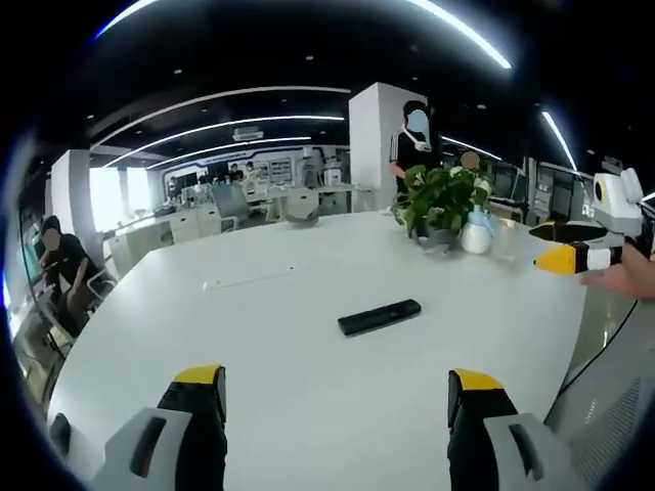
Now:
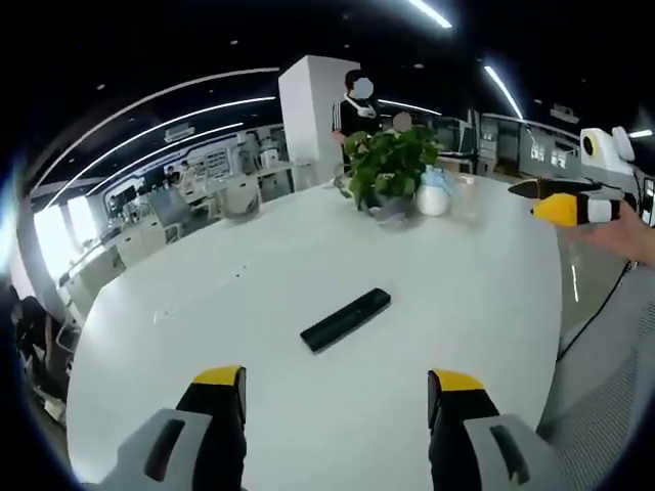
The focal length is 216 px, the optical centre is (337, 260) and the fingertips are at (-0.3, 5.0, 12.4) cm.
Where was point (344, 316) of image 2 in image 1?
[378, 314]
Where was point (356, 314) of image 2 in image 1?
[389, 315]
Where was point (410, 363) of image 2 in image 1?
[428, 362]
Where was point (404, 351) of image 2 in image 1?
[425, 352]
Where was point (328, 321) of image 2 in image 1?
[363, 315]
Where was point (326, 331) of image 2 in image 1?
[361, 322]
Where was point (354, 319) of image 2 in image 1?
[386, 318]
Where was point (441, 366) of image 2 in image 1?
[462, 367]
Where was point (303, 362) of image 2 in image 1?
[335, 343]
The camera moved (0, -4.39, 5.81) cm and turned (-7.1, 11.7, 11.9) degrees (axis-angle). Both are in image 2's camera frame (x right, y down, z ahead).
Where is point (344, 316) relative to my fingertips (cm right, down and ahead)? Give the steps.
Match in image 1: (378, 314)
Lens distortion: small
Corrected for the turn = (378, 314) rotated by (7.1, -11.7, -11.9) degrees = (340, 281)
Parallax in y = 281 − 316 = -35 px
Pixels from centre = 281 − 260 = 21 px
Depth = (focal length × move down − pixels from centre × move ahead) / parallax = (216 × (-4.39) − 21 × 5.81) / (-35) = (-948.24 − 122.01) / (-35) = -1070.25 / (-35) = 30.6 cm
Right of the camera ≈ 1.0 cm
Down from the camera ≈ 8.2 cm
Offset = (right, down, depth) − fingertips = (1.0, 8.2, 30.6) − (-0.3, 5.0, 12.4) = (1.3, 3.2, 18.2) cm
Would the fingertips close on that exact spot? no
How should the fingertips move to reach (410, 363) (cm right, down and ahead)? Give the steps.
Match in image 1: (428, 362)
Lens distortion: large, but it mostly cancels out here
Corrected for the turn = (428, 362) rotated by (7.1, -11.7, -11.9) degrees = (391, 311)
Parallax in y = 311 − 363 = -52 px
Pixels from centre = 311 − 260 = 51 px
Depth = (focal length × move down − pixels from centre × move ahead) / parallax = (216 × (-4.39) − 51 × 5.81) / (-52) = (-948.24 − 296.31) / (-52) = -1244.55 / (-52) = 23.9 cm
Right of the camera ≈ 9.2 cm
Down from the camera ≈ 13.1 cm
Offset = (right, down, depth) − fingertips = (9.2, 13.1, 23.9) − (-0.3, 5.0, 12.4) = (9.5, 8.1, 11.5) cm
Would the fingertips close on that exact spot? no
